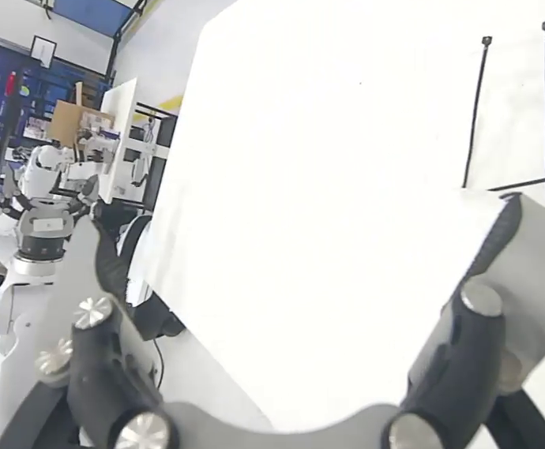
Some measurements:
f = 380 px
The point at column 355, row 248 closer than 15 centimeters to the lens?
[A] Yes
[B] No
[B] No
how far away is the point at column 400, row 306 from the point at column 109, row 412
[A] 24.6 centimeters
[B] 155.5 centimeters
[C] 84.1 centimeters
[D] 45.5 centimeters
[A] 24.6 centimeters
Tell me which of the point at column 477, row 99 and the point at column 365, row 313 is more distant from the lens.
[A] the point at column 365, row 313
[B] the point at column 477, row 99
[A] the point at column 365, row 313
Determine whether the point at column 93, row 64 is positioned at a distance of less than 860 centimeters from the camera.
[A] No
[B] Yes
[B] Yes
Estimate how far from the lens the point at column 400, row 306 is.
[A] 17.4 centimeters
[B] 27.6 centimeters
[B] 27.6 centimeters
